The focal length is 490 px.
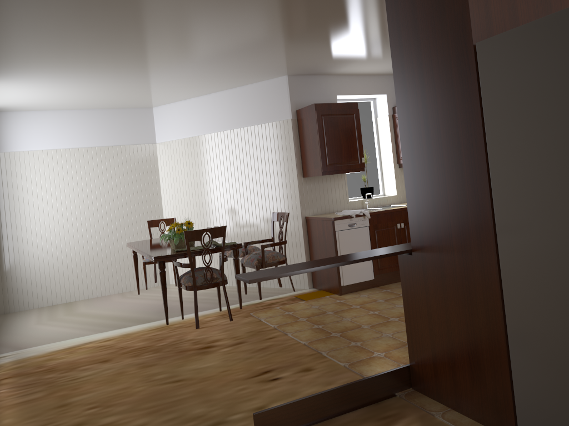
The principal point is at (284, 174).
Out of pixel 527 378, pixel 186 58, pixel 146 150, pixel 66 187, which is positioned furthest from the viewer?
pixel 146 150

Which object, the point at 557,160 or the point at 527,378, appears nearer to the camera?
the point at 557,160

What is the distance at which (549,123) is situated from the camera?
1.87m

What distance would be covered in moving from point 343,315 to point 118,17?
9.87ft

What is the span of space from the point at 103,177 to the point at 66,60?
2.58 metres

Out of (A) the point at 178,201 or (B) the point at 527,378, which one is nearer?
(B) the point at 527,378

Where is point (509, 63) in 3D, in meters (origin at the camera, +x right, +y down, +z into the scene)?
(0.92, -0.45, 2.00)

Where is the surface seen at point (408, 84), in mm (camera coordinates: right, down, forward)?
(648, -469, 2564)

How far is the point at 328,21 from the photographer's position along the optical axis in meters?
3.84

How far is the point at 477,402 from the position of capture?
2322 mm

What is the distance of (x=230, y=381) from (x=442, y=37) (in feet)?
7.89

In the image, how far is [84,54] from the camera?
4.04 meters

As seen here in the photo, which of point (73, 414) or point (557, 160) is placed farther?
point (73, 414)

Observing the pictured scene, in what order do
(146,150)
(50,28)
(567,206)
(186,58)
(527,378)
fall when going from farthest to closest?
(146,150) → (186,58) → (50,28) → (527,378) → (567,206)

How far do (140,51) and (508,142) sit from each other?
310 cm

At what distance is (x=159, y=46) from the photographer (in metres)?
4.04

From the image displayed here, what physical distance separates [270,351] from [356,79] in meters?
3.57

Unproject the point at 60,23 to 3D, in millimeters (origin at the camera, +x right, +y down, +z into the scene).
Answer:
(-1496, -1010, 3285)

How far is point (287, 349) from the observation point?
3647 millimetres

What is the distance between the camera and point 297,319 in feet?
14.3

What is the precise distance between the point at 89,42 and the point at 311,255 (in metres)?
3.19

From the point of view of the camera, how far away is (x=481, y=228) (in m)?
2.21

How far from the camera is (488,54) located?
2094mm
